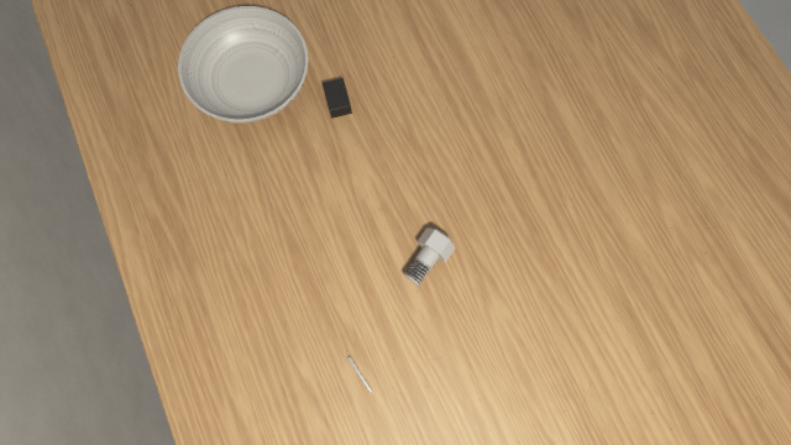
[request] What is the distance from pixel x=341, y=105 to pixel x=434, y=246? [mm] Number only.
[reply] 185
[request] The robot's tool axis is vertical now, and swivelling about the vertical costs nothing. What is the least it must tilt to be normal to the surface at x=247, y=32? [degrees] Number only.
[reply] 40
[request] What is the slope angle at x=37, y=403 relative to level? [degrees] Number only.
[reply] 90
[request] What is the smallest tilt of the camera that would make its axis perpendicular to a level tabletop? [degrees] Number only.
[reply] 14
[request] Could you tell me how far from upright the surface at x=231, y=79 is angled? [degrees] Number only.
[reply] 90
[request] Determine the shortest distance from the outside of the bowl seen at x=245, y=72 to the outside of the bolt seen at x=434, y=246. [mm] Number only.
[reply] 196
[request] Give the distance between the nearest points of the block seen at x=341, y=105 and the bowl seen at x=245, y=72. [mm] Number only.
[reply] 19
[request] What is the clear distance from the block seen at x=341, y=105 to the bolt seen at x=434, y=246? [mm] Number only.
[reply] 158
